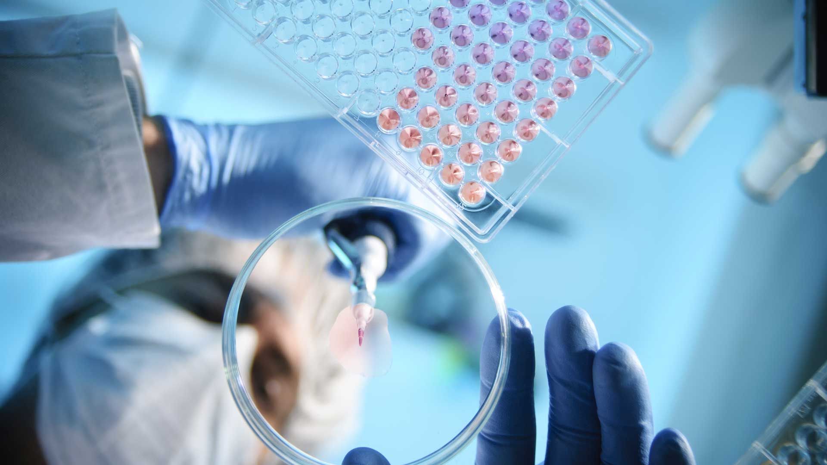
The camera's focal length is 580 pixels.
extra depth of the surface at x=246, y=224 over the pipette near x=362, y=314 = 7.2cm.
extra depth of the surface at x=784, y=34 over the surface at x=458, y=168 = 4.6cm.
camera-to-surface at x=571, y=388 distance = 22.5cm.
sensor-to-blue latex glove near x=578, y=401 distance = 22.3cm.
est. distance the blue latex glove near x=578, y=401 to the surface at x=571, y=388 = 0.5cm.
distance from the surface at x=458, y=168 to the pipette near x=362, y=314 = 6.3cm.
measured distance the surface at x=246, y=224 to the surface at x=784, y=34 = 26.2cm.
